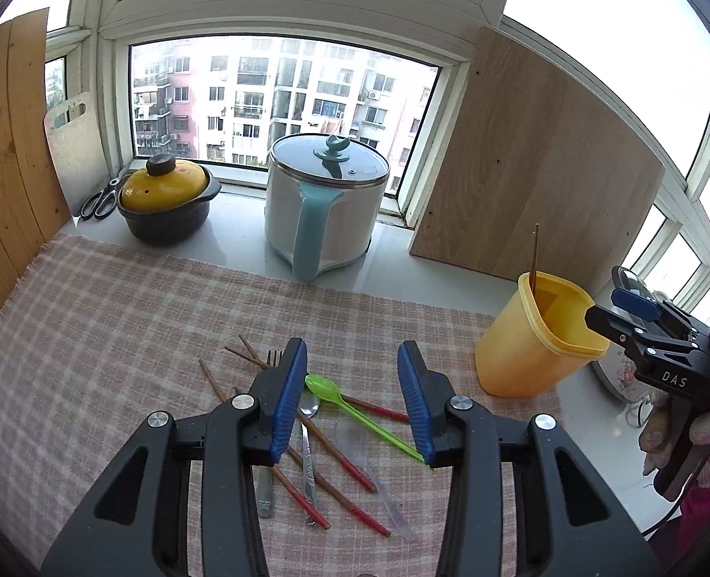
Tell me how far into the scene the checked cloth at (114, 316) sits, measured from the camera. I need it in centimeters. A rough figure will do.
Roughly 28 cm.
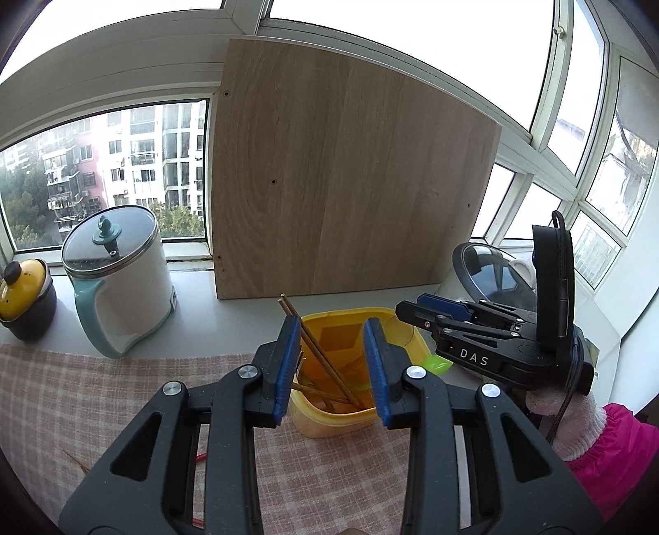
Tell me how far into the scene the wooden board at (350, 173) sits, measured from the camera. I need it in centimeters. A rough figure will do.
Roughly 37 cm.
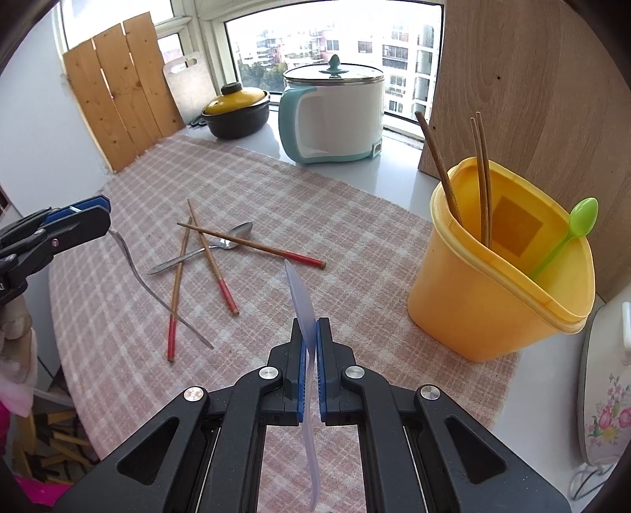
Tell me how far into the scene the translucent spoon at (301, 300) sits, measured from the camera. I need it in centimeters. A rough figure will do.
Roughly 11 cm.
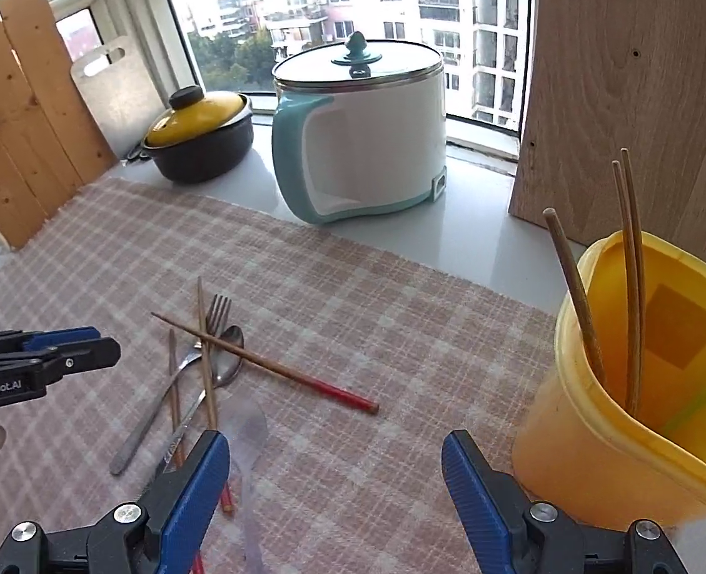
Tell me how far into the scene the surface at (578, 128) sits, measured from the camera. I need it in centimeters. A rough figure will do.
Roughly 29 cm.
